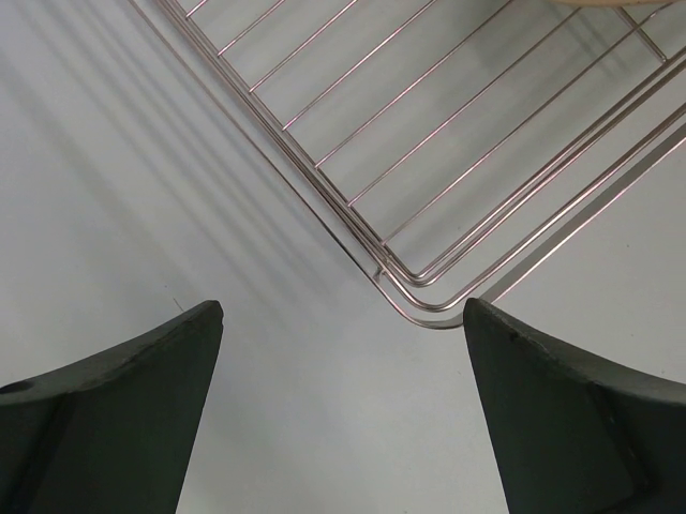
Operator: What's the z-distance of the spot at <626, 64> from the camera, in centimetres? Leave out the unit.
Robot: 25.9
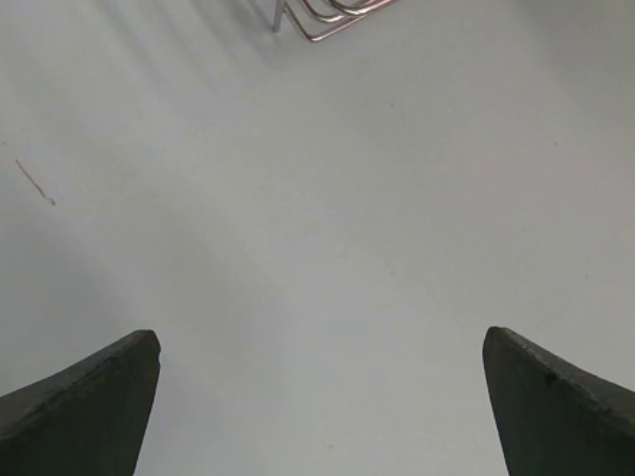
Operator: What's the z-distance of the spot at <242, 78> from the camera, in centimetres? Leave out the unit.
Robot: 29.2
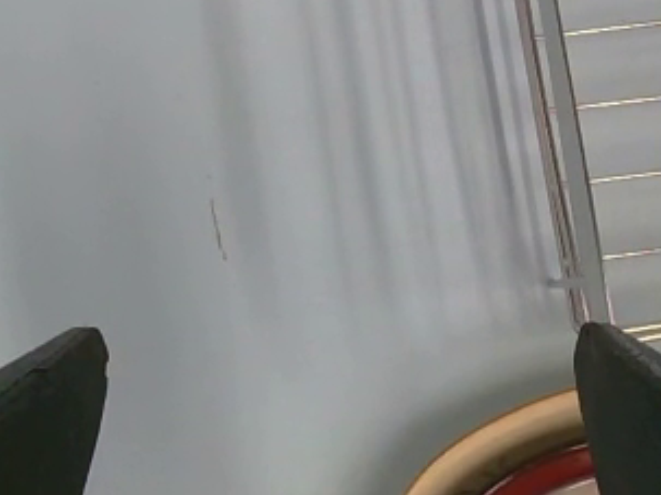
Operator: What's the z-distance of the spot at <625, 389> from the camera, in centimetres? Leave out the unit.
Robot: 11.8
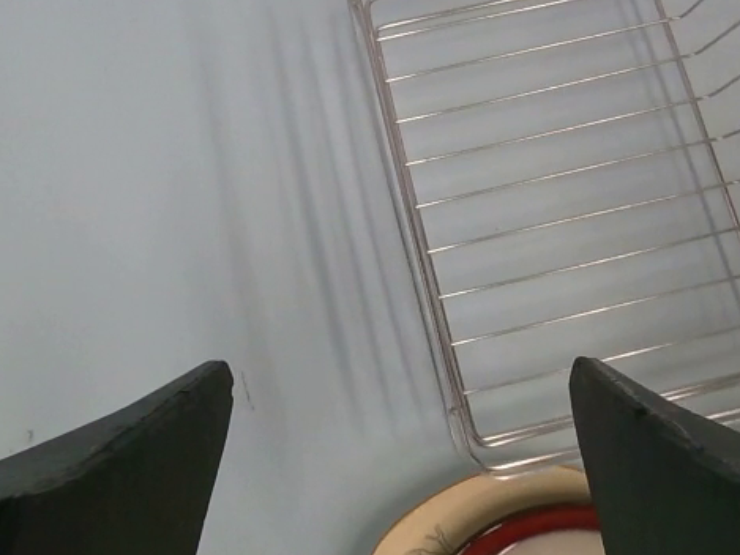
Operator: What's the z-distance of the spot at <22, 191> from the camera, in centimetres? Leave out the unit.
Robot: 43.1
